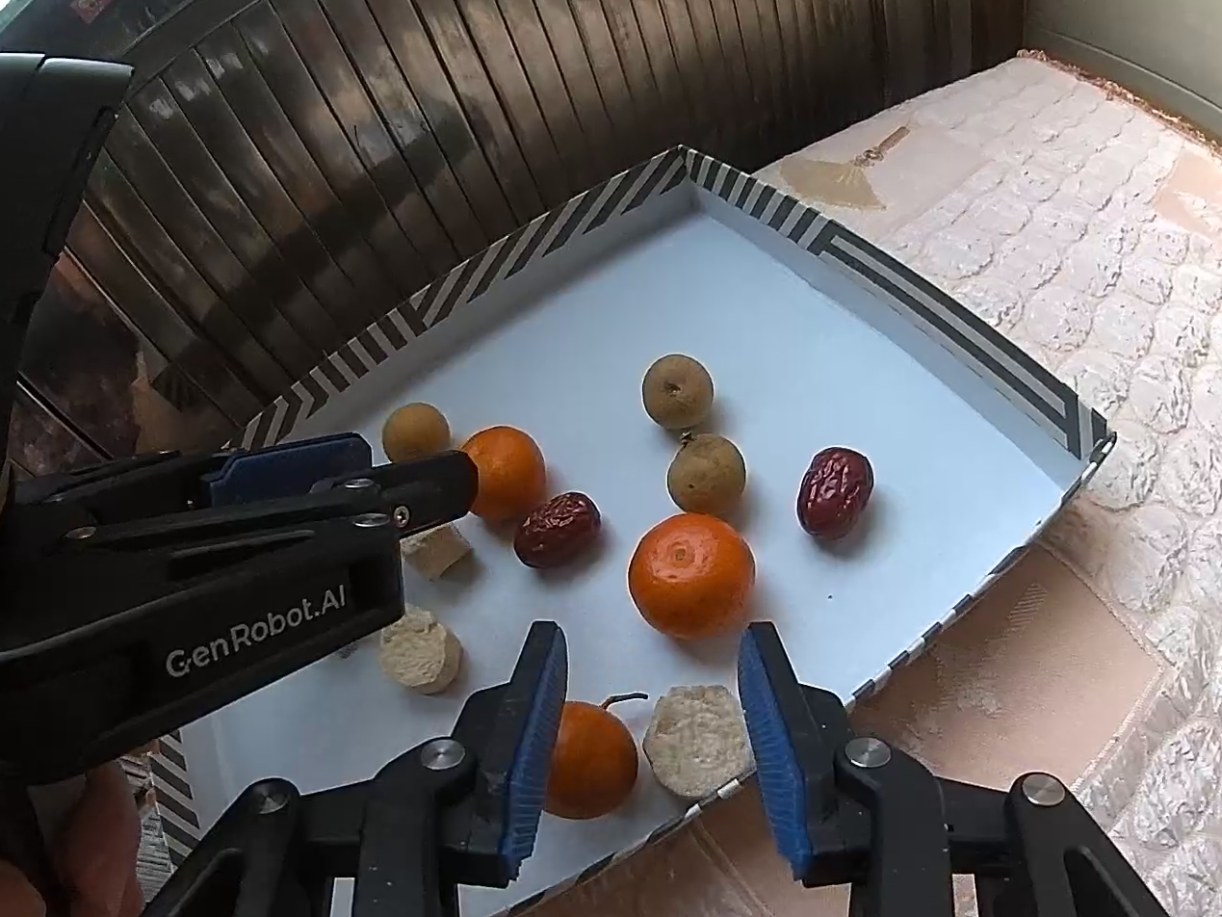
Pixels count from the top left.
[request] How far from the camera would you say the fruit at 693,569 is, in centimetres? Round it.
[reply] approx. 15 cm
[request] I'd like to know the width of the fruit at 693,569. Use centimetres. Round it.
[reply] approx. 3 cm
